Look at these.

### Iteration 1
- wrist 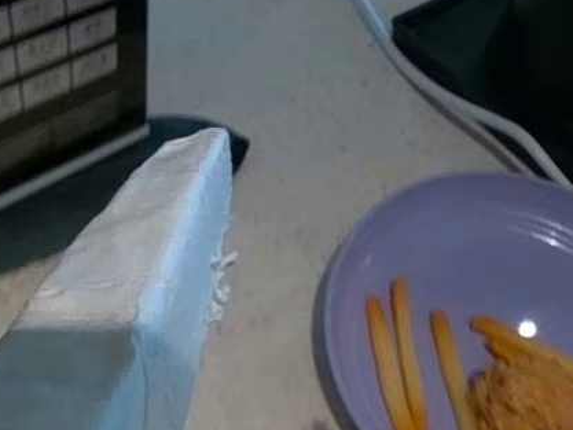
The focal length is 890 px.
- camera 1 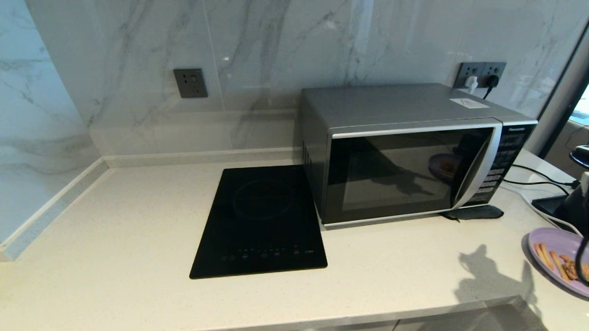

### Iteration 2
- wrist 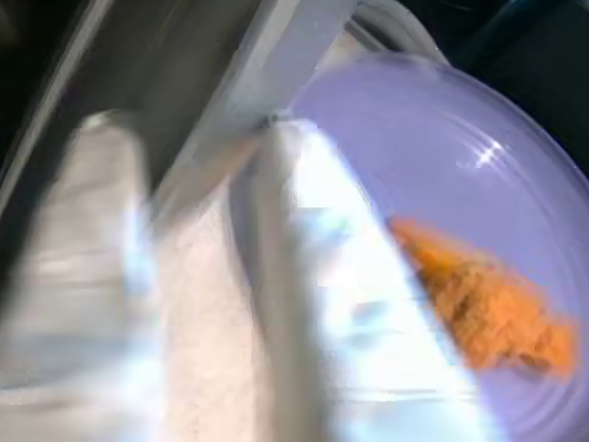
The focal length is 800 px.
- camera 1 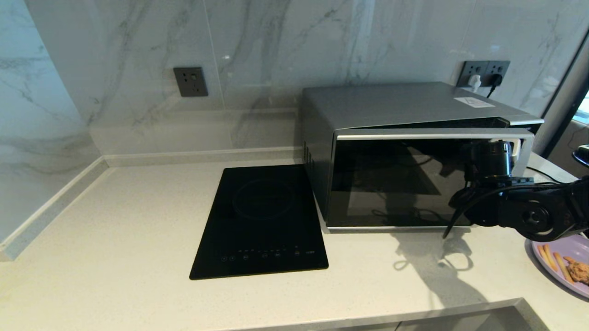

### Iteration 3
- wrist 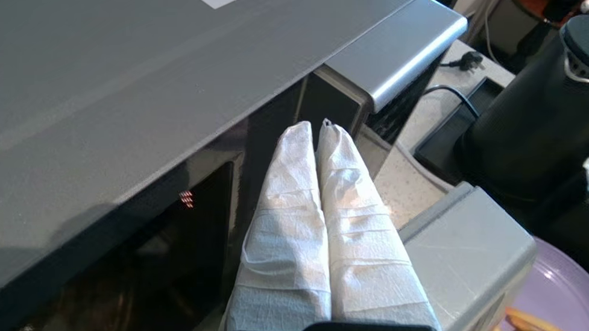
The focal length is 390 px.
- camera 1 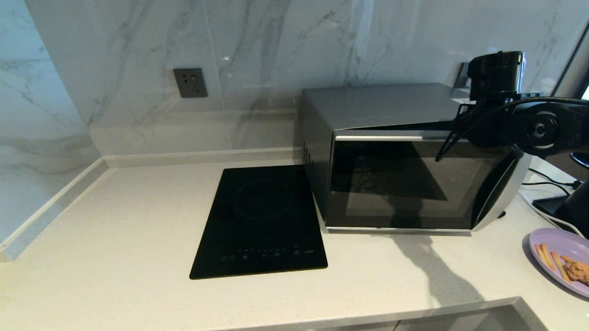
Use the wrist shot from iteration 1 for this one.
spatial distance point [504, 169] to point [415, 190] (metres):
0.082
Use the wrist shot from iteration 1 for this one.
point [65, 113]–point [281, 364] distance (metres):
0.144
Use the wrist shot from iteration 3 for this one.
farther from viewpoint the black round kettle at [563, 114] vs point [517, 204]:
point [517, 204]
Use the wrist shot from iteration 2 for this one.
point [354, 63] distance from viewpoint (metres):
0.406
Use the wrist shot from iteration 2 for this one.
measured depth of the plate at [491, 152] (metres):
0.424
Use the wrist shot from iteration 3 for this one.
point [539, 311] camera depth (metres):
0.405
